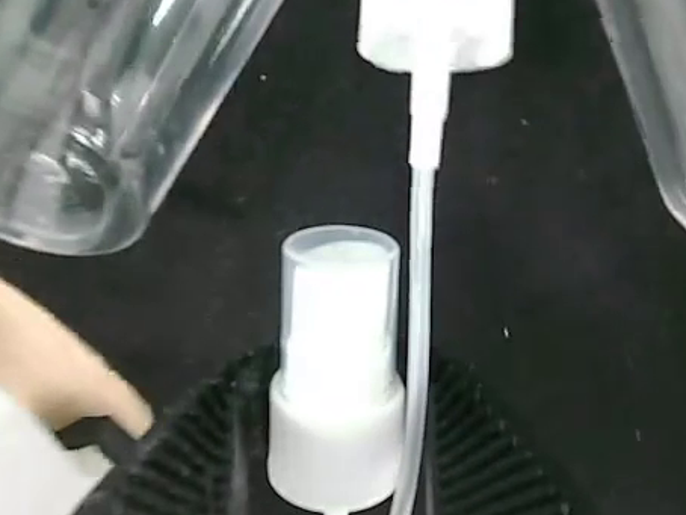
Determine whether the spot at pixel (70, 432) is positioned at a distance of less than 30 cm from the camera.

Yes

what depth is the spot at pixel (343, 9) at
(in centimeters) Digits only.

13.0

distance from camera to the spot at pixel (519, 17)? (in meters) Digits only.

0.128

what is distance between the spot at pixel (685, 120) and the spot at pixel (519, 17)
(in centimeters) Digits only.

3.6

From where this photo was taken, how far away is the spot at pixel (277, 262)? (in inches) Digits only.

6.0

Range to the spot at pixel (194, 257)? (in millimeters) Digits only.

152

